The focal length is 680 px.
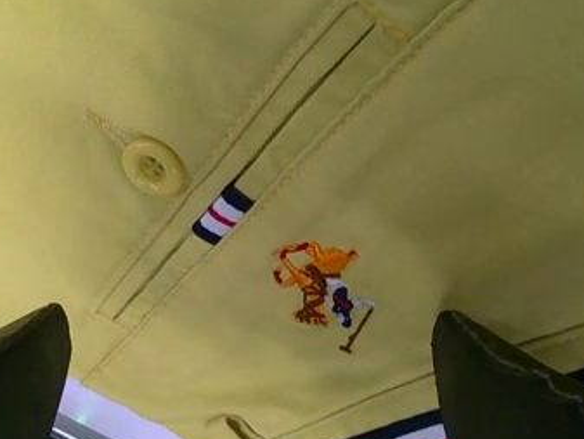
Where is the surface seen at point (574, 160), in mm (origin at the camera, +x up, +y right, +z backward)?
(10, 48, -116)

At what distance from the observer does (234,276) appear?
163 millimetres

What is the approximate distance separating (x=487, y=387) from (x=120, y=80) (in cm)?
9.5

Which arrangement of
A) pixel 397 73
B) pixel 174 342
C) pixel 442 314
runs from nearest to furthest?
pixel 397 73 → pixel 442 314 → pixel 174 342

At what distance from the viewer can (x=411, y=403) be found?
0.557 ft

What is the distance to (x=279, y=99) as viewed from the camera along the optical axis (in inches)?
5.17

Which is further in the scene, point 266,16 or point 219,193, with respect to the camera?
point 219,193

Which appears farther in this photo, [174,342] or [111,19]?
[174,342]

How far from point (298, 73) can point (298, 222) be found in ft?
0.111

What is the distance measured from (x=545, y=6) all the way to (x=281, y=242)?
7.3 centimetres

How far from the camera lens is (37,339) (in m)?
0.128

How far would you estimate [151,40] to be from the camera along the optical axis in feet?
0.445

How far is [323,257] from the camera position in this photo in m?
0.150

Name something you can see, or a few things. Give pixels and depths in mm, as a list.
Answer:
- orange-red embroidered logo (321, 288): 156 mm
- same-yellow button (151, 162): 153 mm

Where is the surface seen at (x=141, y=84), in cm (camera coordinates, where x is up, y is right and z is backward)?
(2.8, -3.2, -14.2)

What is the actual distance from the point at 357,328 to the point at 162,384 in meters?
0.074

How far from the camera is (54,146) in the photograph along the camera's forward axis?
16.2 cm

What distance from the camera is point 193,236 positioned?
161 mm
